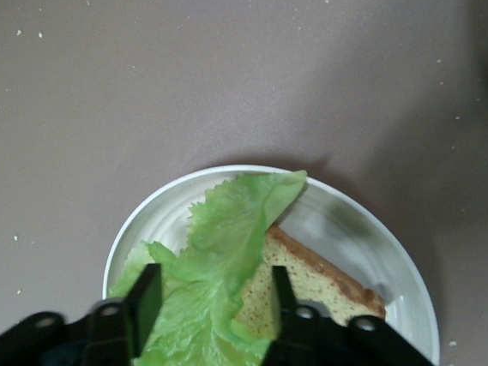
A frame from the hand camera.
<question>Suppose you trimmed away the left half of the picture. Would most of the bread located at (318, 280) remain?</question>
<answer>yes</answer>
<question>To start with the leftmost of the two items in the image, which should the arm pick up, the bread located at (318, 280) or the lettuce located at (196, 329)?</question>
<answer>the lettuce</answer>
